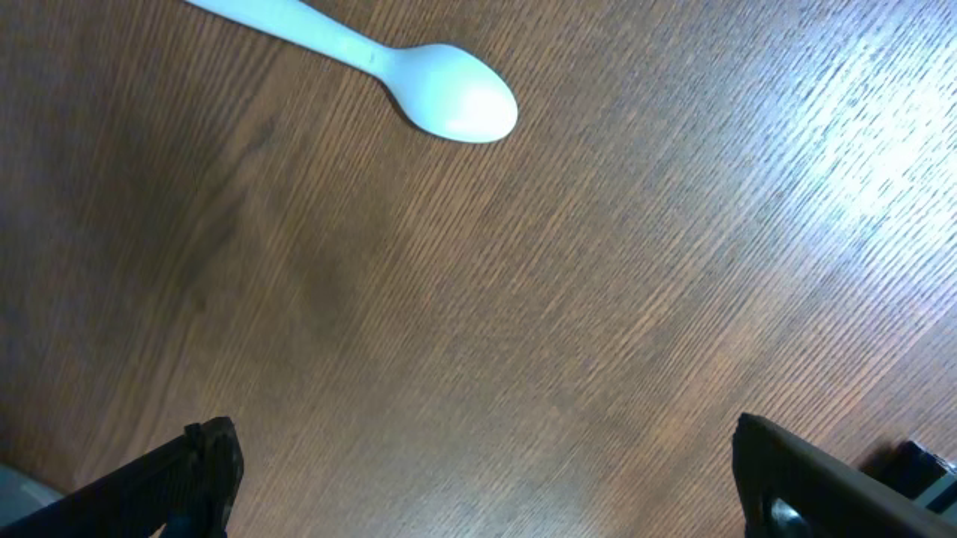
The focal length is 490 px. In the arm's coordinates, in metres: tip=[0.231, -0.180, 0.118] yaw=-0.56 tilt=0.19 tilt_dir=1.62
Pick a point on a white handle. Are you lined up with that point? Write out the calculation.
White handle: at (361, 53)
Spot straight below the gripper: (507, 268)
Error right in the image: about -0.060 m
Error up in the image: about 0.090 m
Image right, in the arm's axes = (cos(yaw), sin(yaw)) = (cos(-0.56), sin(-0.56)) = (0.847, -0.531)
Image up, in the arm's axes = (-sin(yaw), cos(yaw)) = (0.531, 0.847)
Move = error right * image right + error up * image up = -0.060 * (0.847, -0.531) + 0.090 * (0.531, 0.847) = (-0.003, 0.108) m
Target = tip + move = (0.231, -0.180) + (-0.003, 0.108) = (0.228, -0.072) m
Distance to move = sqrt((-0.003)^2 + 0.108^2) = 0.108 m
Lined up (within 0.02 m)? 0.108 >= 0.02, so no
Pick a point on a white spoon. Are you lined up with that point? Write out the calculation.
White spoon: at (453, 96)
Spot straight below the gripper: (507, 268)
Error right in the image: about -0.022 m
Error up in the image: about 0.072 m
Image right, in the arm's axes = (cos(yaw), sin(yaw)) = (cos(-0.56), sin(-0.56)) = (0.847, -0.531)
Image up, in the arm's axes = (-sin(yaw), cos(yaw)) = (0.531, 0.847)
Move = error right * image right + error up * image up = -0.022 * (0.847, -0.531) + 0.072 * (0.531, 0.847) = (0.020, 0.073) m
Target = tip + move = (0.231, -0.180) + (0.020, 0.073) = (0.251, -0.107) m
Distance to move = sqrt(0.020^2 + 0.073^2) = 0.076 m
Lined up (within 0.02 m)? 0.076 >= 0.02, so no
